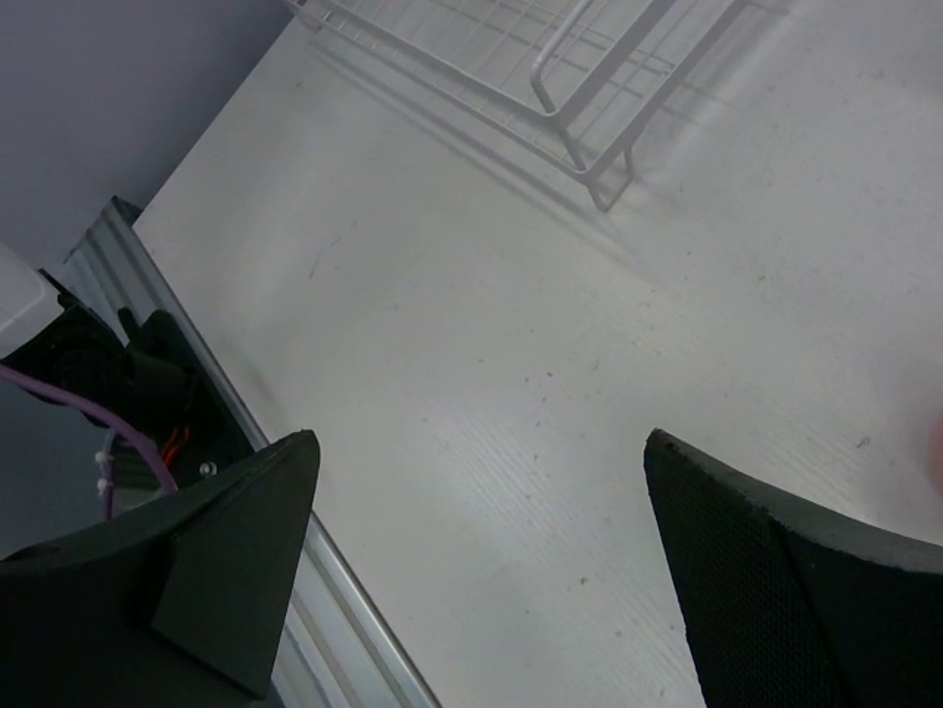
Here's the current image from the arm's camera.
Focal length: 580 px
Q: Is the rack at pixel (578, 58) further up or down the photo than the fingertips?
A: Up.
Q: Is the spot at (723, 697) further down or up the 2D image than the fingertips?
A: Down.
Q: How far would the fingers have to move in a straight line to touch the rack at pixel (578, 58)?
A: ~36.9 cm.
